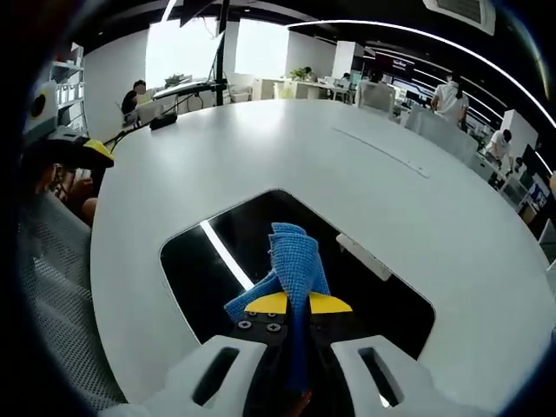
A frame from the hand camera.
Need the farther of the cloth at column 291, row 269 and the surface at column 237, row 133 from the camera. The surface at column 237, row 133.
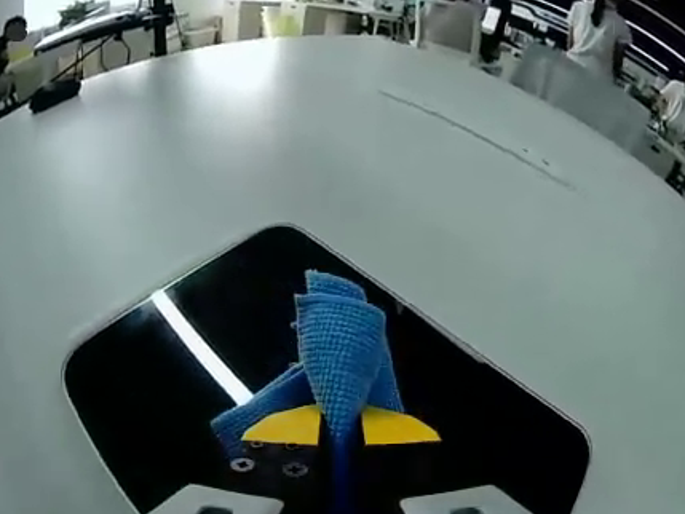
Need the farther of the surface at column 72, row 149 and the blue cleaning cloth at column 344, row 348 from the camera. The surface at column 72, row 149.
